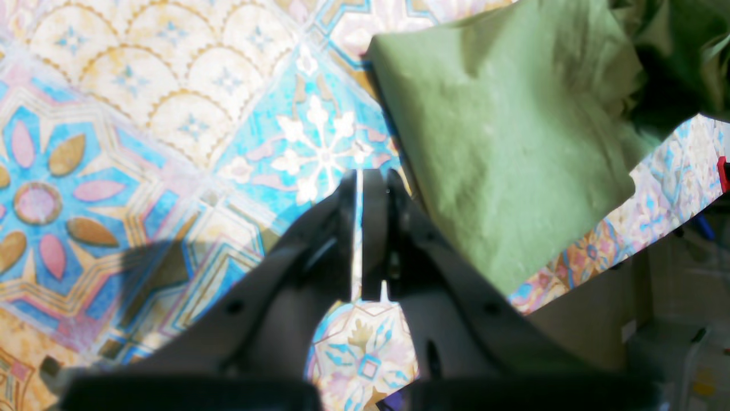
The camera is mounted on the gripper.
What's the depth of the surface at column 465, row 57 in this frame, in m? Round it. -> 0.20 m
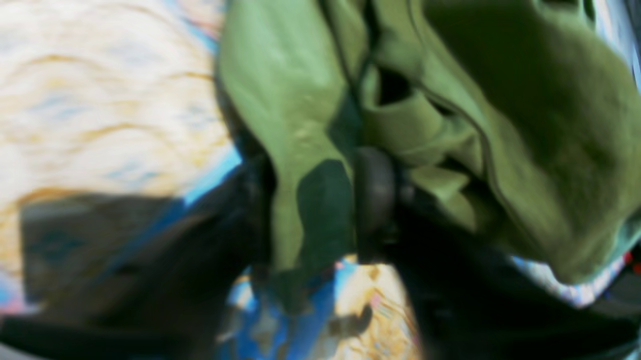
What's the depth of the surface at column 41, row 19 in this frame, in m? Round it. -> 0.07 m
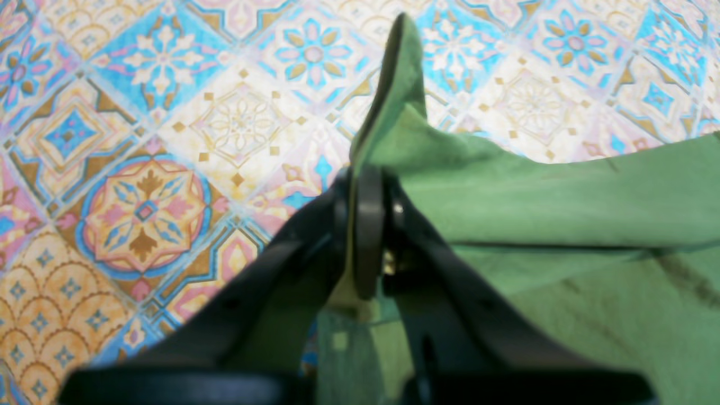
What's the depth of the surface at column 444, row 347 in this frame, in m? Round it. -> 0.07 m
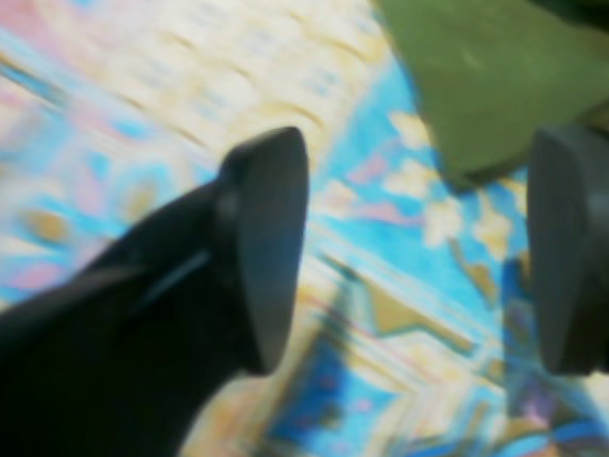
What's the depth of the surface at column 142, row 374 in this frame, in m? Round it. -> 0.08 m
